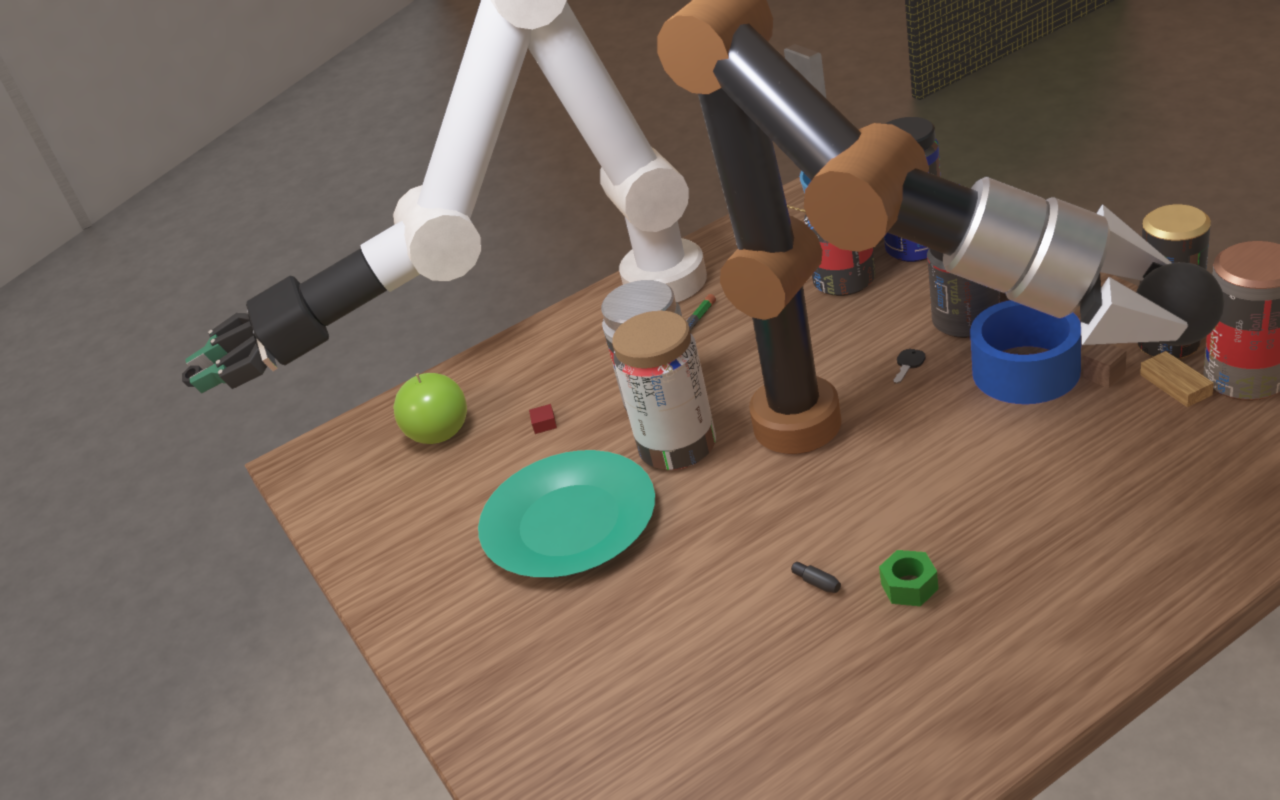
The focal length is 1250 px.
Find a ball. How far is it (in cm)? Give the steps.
Position in the image: (1186, 298)
Endpoints: (1167, 264), (1200, 339)
Apparent size = √((1200 - 1167)² + (339 - 264)²) = 82 px
Physical size ≈ 5.5 cm
Depth = focal length × physical size / apparent size = 1250 × 5.5 / 82 = 83.8 cm
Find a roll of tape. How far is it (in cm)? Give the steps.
Position in the image: (1025, 371)
Endpoints: (971, 351), (1080, 353)
Apparent size = √((1080 - 971)² + (353 - 351)²) = 109 px
Physical size ≈ 9.2 cm
Depth = focal length × physical size / apparent size = 1250 × 9.2 / 109 = 105.5 cm
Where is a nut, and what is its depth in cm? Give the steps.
Position in the image: (909, 588)
Endpoints: (880, 578), (937, 578)
Apparent size = 937 - 880 = 57 px
Physical size ≈ 4.3 cm
Depth = focal length × physical size / apparent size = 1250 × 4.3 / 57 = 94.3 cm
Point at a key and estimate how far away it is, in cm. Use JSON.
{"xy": [908, 362], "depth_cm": 118.6}
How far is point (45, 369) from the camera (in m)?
3.374
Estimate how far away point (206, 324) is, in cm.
338.9
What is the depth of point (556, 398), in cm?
126.1
